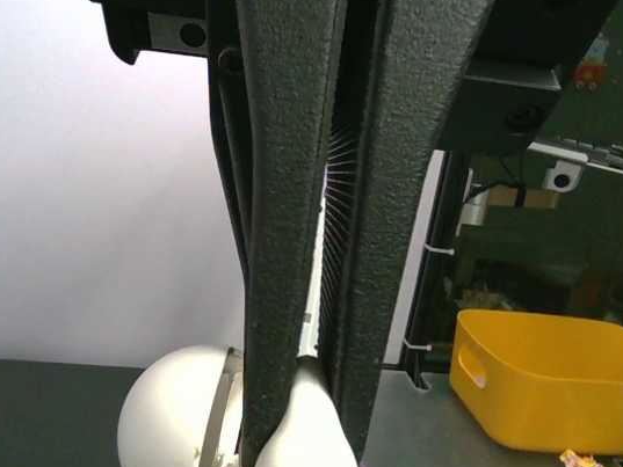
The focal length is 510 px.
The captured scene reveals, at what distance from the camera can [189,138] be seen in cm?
67.1

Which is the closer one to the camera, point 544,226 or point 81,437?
point 81,437

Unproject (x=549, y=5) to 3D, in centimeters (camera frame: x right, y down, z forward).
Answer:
(4.8, -4.7, 10.8)

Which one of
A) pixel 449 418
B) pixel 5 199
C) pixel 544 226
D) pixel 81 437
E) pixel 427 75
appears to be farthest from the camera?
pixel 544 226

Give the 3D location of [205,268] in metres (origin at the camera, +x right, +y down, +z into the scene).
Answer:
(-0.153, 0.050, 0.718)

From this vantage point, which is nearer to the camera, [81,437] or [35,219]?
[81,437]

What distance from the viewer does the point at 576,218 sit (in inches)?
112.26

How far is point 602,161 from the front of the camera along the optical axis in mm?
632

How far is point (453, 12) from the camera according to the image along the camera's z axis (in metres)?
0.065

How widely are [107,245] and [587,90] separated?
2681 mm

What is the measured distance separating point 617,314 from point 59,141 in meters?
3.281

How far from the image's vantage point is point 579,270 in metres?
2.940

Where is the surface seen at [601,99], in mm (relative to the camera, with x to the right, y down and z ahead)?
(1464, -679, 2668)

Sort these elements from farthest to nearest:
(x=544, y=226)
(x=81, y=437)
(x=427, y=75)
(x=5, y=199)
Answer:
(x=544, y=226) → (x=5, y=199) → (x=81, y=437) → (x=427, y=75)

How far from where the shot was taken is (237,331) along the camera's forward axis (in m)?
0.750

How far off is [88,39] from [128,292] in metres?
0.337

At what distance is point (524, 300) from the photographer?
2948mm

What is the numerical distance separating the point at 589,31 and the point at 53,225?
0.690 meters

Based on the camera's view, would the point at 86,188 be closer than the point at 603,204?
Yes

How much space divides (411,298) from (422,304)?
2.0 centimetres

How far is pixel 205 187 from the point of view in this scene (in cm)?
69.0

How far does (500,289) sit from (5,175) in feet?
8.973

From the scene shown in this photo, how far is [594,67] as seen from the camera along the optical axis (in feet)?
8.544
